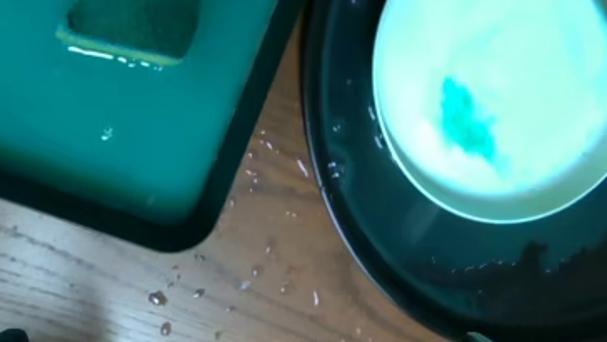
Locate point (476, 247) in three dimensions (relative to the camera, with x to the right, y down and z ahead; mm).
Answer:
(111, 50, 368)

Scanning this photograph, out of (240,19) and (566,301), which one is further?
(566,301)

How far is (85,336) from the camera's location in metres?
0.309

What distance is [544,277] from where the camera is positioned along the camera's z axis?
38.5 centimetres

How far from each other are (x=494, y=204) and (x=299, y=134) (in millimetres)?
136

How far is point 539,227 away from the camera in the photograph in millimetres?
379

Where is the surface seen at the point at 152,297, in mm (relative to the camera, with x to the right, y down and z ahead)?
(-91, 76, 317)

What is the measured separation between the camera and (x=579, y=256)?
0.390m

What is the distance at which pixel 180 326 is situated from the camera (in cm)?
32.4

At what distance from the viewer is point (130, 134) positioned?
29.3 centimetres

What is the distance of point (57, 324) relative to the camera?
30.3cm

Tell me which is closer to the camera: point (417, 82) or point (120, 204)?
point (120, 204)

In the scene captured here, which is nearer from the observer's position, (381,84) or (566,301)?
(381,84)

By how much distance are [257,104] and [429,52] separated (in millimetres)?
110

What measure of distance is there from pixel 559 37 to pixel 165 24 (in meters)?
0.243

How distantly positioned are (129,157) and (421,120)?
17.5 cm

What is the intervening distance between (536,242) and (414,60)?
0.152 meters

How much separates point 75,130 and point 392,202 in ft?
0.634

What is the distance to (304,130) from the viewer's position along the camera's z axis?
0.315 m

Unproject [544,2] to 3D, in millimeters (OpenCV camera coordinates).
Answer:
(145, -103, 347)

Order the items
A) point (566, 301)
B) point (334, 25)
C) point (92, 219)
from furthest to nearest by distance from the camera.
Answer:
1. point (566, 301)
2. point (334, 25)
3. point (92, 219)

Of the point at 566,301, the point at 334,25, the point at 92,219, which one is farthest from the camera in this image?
the point at 566,301

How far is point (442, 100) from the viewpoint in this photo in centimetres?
34.2
